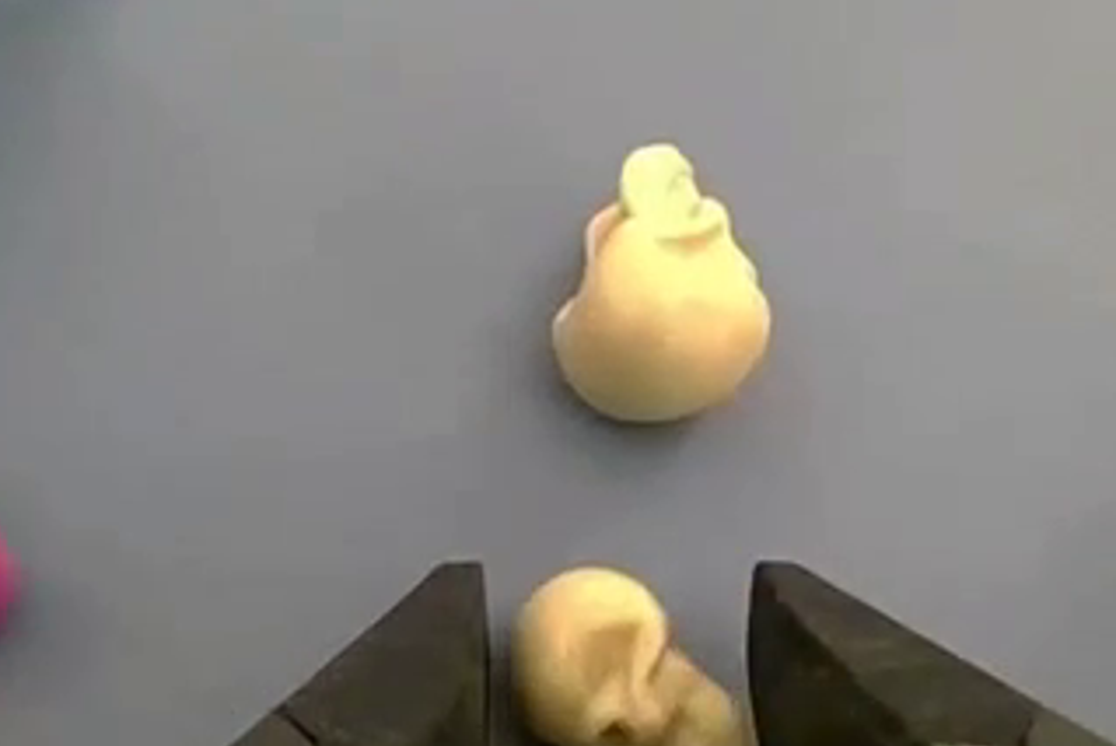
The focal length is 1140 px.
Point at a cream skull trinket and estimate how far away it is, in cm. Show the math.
Location: (624, 688)
Opposite edges: (516, 639), (738, 713)
Size in the image = √((738 - 516)² + (713 - 639)²) = 234 px
True size ≈ 2.2 cm
Distance from the camera = focal length · true size / size in the image = 1140 · 2.2 / 234 = 10.7 cm
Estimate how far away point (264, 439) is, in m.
0.118
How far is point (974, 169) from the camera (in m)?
0.156
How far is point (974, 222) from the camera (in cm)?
15.1
